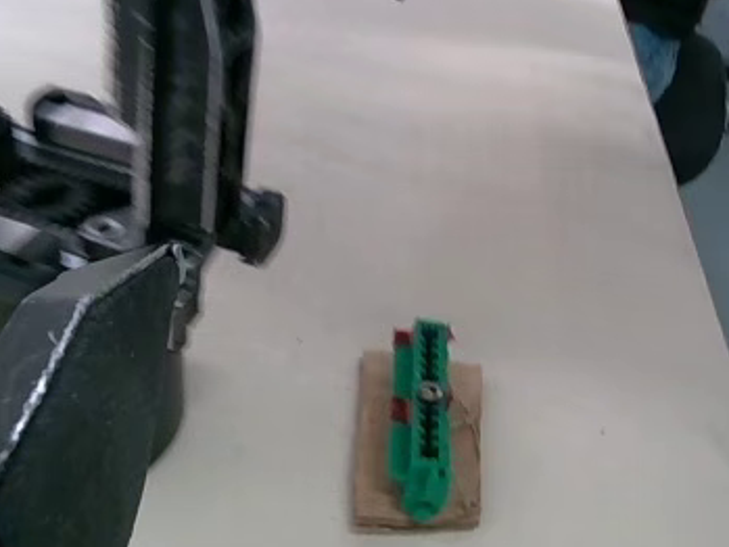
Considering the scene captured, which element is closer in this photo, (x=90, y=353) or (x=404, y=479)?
(x=90, y=353)

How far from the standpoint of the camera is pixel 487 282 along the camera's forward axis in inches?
9.61

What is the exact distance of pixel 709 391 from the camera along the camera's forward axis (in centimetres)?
21.8

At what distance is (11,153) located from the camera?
0.17m

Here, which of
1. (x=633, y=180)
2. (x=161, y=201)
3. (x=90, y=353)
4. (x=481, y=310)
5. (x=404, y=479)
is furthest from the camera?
(x=633, y=180)

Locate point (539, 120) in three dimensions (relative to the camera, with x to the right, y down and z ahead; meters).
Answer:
(0.070, -0.063, 0.326)

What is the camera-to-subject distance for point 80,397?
2.88 inches

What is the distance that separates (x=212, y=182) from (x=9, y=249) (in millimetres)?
34

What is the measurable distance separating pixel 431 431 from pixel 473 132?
0.16m

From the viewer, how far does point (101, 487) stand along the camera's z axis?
0.08 m

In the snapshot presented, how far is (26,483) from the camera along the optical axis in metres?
0.06

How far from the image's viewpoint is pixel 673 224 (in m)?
0.28

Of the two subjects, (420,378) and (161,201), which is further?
(420,378)

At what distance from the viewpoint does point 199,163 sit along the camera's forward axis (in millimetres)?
131

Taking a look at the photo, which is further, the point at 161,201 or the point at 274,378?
the point at 274,378

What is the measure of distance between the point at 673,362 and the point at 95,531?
7.28 inches

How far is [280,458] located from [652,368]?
10.4 centimetres

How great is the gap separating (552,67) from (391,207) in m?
0.14

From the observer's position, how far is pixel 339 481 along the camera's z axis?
0.19 metres

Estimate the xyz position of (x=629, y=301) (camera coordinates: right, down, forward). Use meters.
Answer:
(0.079, 0.008, 0.244)

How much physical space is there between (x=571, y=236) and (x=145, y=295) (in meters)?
0.20

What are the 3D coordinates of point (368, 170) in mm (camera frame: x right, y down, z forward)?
(1, -37, 284)

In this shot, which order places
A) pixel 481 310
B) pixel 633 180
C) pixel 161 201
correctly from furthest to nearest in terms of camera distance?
pixel 633 180 > pixel 481 310 > pixel 161 201
